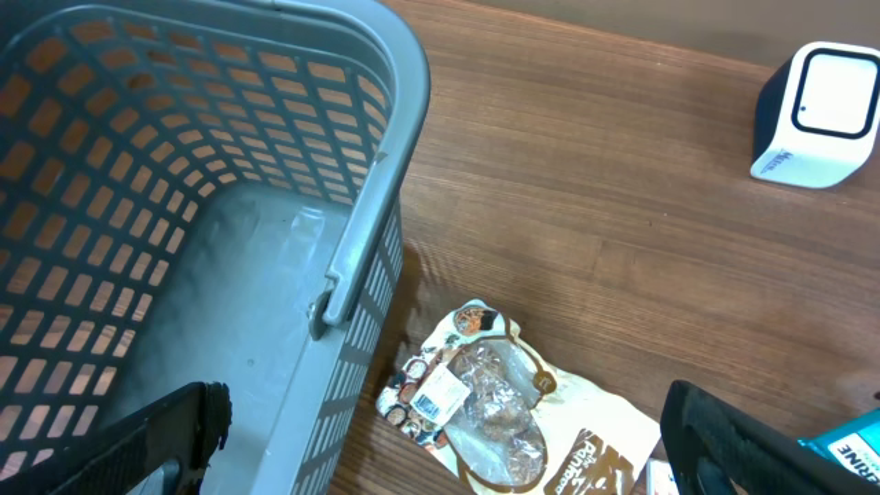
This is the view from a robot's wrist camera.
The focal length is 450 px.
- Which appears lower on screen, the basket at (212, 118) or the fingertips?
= the fingertips
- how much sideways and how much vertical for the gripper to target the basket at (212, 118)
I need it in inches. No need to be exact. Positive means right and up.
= -8, 0
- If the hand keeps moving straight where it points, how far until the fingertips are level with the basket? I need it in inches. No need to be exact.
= 13
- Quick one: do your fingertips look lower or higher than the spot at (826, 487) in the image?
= higher
